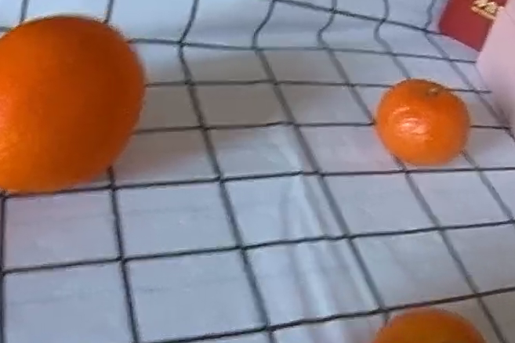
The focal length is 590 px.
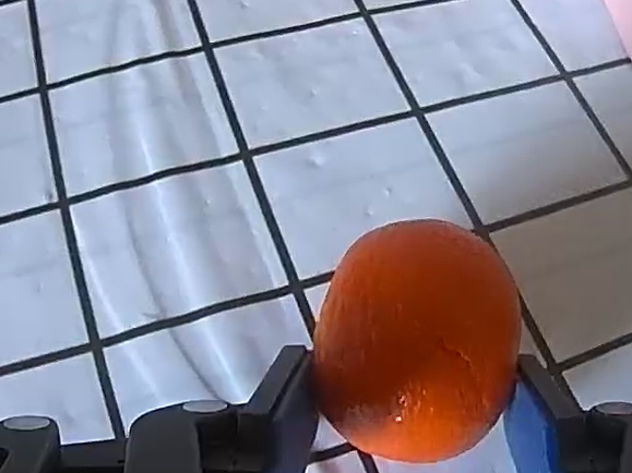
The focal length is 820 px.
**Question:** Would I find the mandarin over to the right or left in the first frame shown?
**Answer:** right

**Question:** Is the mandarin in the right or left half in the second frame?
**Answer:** right

